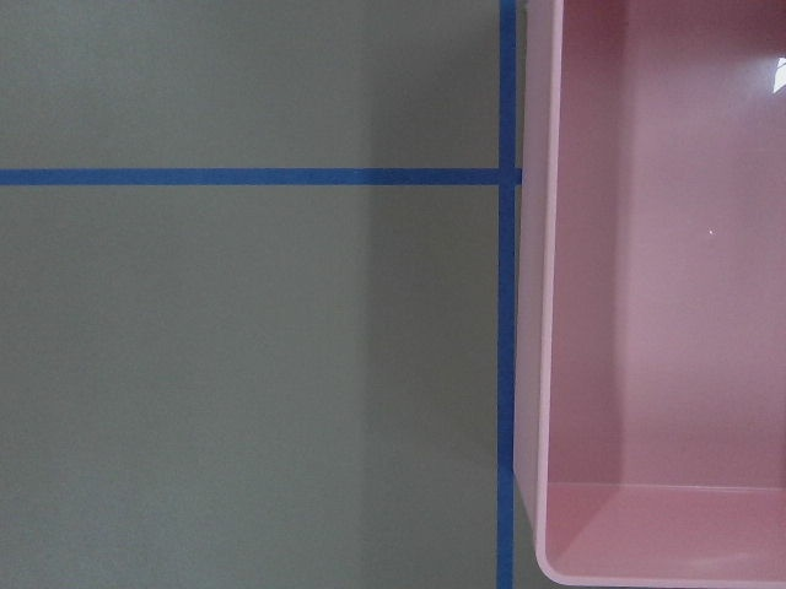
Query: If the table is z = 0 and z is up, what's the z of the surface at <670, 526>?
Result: 4.6 centimeters.
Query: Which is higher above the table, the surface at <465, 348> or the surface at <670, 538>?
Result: The surface at <670, 538>.
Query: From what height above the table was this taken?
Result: 35.0 centimeters.
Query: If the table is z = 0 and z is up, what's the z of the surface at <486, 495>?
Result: 0.0 centimeters.
